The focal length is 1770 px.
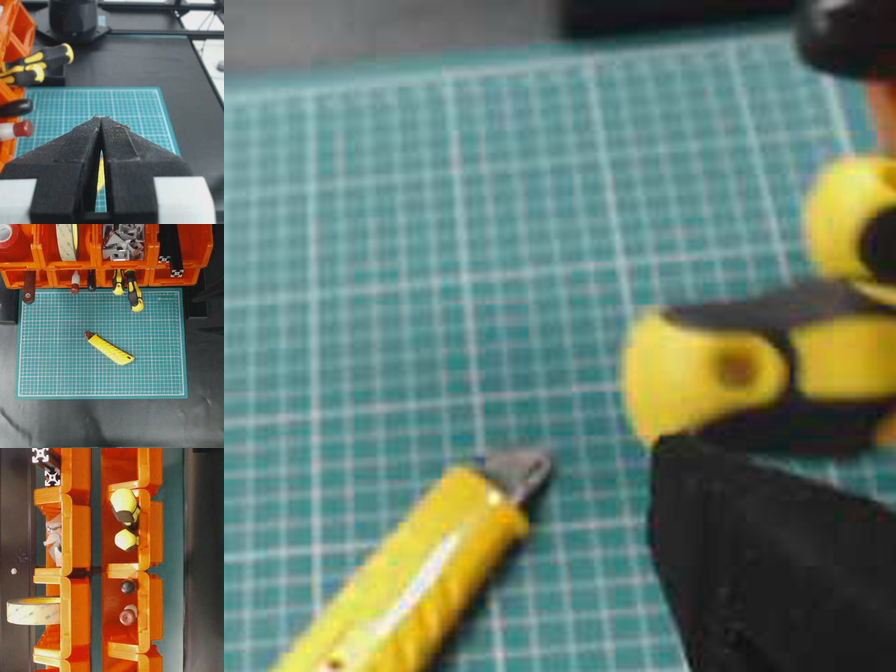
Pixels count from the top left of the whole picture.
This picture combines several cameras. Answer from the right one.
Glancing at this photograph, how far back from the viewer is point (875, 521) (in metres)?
0.13

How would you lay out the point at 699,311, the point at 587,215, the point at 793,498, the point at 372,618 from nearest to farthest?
the point at 793,498 → the point at 699,311 → the point at 372,618 → the point at 587,215

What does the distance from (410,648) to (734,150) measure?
20.9 cm

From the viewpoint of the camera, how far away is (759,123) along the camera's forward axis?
58.4cm

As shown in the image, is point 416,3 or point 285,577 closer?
point 285,577

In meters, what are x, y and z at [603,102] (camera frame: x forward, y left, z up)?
(0.596, -0.014, 0.077)

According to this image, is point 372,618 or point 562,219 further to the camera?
point 562,219

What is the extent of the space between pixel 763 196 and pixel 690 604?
42.8cm

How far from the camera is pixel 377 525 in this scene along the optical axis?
0.49 meters

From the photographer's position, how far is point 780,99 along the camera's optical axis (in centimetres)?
59.1

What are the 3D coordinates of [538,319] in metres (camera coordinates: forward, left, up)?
(0.537, 0.007, 0.005)

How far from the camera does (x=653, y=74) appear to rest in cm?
60.2

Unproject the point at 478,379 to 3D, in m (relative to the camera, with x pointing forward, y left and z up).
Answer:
(0.523, 0.024, -0.013)

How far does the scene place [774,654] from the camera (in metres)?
0.12

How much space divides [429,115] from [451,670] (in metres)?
0.21

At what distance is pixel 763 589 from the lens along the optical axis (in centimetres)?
12.5

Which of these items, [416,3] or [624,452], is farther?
[416,3]

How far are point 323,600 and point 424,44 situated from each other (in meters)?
0.23

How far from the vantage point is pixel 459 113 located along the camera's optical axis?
0.60 meters

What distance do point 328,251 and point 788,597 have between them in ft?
1.48

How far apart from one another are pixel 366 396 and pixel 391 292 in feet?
0.14

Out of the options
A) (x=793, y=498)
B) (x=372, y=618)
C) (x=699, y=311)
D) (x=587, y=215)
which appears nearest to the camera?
(x=793, y=498)

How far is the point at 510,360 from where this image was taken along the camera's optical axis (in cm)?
52.7
